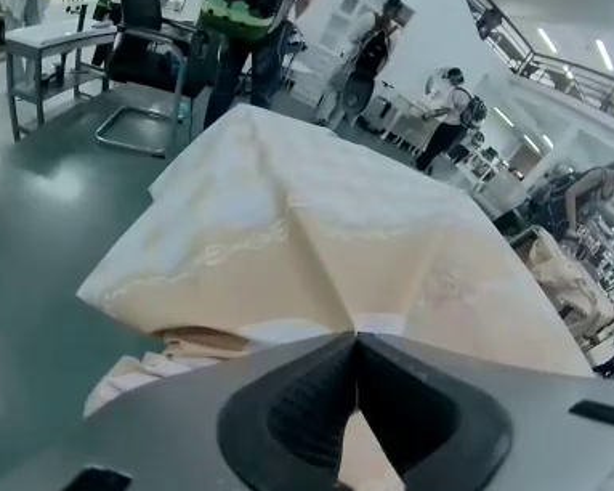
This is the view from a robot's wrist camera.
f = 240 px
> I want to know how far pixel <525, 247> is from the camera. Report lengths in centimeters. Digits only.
109.4
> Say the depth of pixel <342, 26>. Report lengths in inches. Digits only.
94.9
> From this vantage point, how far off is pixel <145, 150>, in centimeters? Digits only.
120.7
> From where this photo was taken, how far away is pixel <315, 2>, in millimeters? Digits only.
2210
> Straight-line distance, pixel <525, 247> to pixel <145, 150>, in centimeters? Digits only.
227.4
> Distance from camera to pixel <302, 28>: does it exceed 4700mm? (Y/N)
N.
